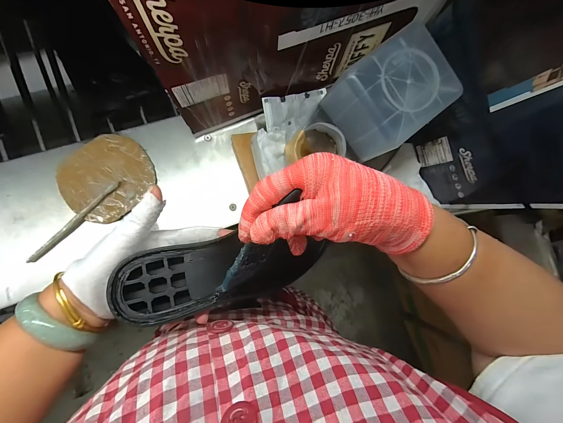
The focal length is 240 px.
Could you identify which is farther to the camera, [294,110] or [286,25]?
[294,110]

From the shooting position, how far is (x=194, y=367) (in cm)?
18.1

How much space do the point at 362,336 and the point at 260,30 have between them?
1.546 metres

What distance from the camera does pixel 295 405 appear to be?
0.168 m

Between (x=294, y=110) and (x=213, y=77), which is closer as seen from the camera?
(x=213, y=77)

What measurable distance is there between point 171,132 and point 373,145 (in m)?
0.381

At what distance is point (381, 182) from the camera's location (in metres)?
0.159

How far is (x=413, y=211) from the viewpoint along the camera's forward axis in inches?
6.32

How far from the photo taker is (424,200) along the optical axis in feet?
0.549

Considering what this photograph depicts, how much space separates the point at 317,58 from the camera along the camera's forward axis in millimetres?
409

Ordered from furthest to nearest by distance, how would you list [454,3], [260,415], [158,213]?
[454,3] → [158,213] → [260,415]

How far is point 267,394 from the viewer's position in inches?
6.63

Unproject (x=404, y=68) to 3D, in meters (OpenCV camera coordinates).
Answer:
(0.172, -0.201, 0.340)

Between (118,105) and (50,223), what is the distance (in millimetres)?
247

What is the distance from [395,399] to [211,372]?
0.130 m

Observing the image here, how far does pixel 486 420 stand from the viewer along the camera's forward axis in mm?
156

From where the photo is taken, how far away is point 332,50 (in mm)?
400

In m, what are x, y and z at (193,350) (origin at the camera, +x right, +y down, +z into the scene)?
(-0.070, 0.110, 0.192)

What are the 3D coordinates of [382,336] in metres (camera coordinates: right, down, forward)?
(0.562, 0.694, 1.345)

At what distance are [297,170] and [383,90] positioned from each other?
254 mm

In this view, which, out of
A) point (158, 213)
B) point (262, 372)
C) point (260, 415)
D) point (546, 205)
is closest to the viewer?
point (260, 415)

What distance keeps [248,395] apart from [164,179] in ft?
1.322

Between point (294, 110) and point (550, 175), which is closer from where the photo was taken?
point (550, 175)
